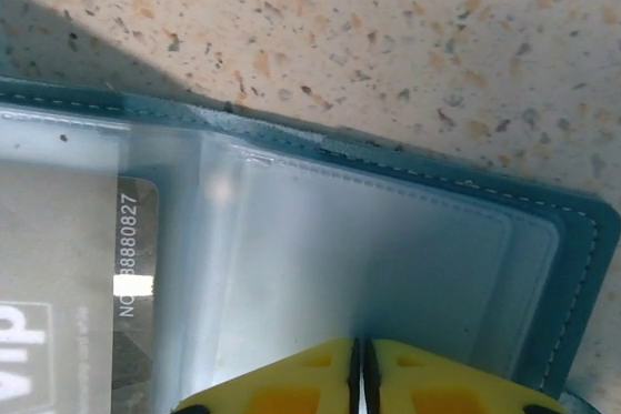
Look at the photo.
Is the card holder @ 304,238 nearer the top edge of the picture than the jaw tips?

Yes.

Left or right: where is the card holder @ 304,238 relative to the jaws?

Should be left.

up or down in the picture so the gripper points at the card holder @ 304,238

Up, in the camera frame.

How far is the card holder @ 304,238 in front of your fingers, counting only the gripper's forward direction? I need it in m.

Close to 0.011 meters.

